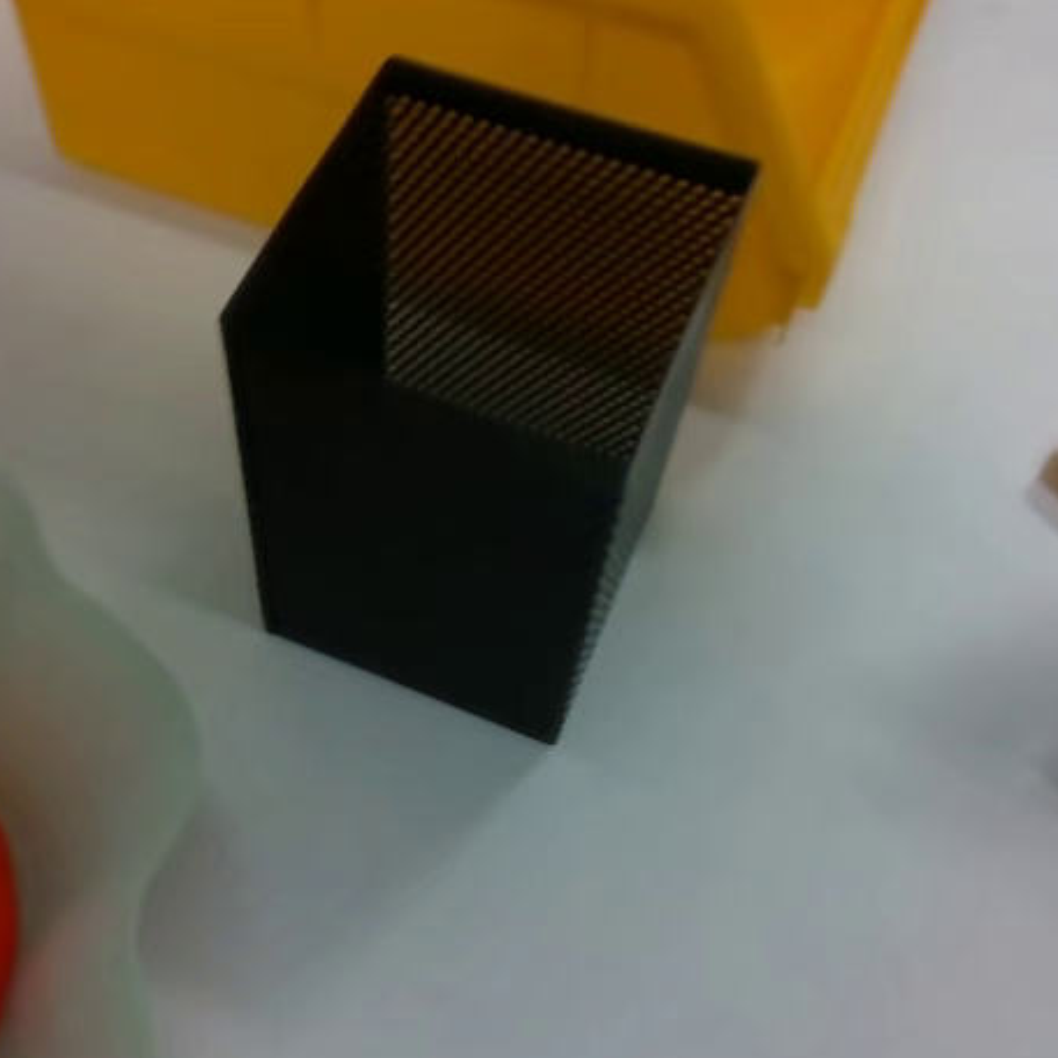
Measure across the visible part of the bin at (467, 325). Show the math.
True size ≈ 12.5 cm
Opposite edges: (353, 663), (539, 104)
Apparent size = √((539 - 353)² + (663 - 104)²) = 589 px
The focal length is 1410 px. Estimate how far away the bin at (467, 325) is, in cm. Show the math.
Depth = focal length × true size / apparent size = 1410 × 12.5 / 589 = 29.9 cm
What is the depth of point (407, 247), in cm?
29.4
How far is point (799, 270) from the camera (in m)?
0.313
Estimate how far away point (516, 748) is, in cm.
30.8
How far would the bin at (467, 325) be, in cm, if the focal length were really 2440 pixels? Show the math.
Depth = focal length × true size / apparent size = 2440 × 12.5 / 589 = 51.8 cm
